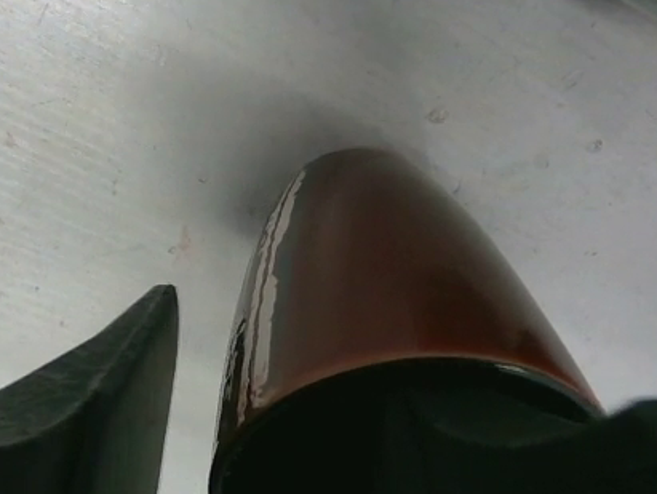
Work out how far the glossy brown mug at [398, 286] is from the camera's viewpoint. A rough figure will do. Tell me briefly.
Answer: 103 millimeters.
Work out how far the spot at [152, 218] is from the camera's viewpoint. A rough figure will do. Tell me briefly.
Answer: 171 millimeters.
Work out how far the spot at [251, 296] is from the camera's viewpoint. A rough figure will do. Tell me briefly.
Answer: 127 millimeters.
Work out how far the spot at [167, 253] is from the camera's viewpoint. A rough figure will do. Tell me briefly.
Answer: 178 millimeters.
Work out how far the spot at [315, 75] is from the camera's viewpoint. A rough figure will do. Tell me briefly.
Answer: 150 millimeters.
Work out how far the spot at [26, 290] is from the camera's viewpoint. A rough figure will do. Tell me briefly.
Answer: 182 millimeters.
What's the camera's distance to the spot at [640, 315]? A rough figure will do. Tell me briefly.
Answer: Somewhere near 207 millimeters.
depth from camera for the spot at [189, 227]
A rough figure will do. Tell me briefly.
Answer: Estimated at 174 millimeters.
